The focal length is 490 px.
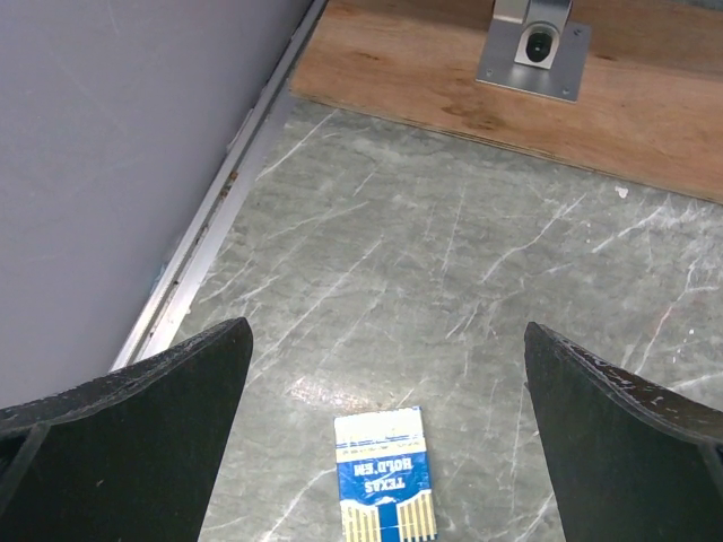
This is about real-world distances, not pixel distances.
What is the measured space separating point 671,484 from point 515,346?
13.19 inches

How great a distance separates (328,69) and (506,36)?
0.182 metres

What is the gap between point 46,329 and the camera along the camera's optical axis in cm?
37.4

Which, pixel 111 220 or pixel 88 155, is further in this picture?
pixel 111 220

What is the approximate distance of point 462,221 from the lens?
0.429 metres

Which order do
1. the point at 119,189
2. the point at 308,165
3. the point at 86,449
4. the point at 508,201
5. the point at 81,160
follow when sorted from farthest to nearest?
the point at 308,165 > the point at 508,201 > the point at 119,189 > the point at 81,160 > the point at 86,449

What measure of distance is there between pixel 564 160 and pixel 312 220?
237mm

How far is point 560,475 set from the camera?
0.361ft

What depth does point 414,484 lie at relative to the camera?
0.340 meters

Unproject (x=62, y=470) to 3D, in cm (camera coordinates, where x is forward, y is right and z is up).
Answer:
(7.2, -4.2, -2.8)

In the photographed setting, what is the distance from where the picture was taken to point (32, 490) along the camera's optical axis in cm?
6.7

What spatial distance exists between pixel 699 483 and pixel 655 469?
1.1 cm

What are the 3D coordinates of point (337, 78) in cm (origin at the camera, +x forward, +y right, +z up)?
(48.1, -2.3, 18.8)

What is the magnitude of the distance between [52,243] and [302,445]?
229mm

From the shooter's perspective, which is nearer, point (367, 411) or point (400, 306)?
point (367, 411)

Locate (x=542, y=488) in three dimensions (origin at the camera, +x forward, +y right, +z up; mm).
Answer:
(348, 135, -162)

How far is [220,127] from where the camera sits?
1.619 ft

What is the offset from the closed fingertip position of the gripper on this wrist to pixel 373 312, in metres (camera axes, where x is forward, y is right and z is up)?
(0.259, 0.003, -0.016)

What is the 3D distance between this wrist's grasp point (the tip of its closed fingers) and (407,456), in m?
0.230

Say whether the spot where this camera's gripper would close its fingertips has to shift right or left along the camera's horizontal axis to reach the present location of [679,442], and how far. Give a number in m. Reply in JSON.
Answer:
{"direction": "right", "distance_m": 0.035}

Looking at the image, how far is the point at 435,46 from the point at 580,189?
0.202m

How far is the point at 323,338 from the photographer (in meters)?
0.404

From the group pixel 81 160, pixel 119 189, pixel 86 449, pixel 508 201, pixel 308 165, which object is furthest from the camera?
pixel 308 165

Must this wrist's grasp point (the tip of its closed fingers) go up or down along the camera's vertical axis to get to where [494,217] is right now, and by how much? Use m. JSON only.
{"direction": "up", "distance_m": 0.066}

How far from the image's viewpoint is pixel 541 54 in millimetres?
425

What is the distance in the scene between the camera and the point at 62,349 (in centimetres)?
39.4

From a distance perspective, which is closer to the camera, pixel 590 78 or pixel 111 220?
pixel 111 220
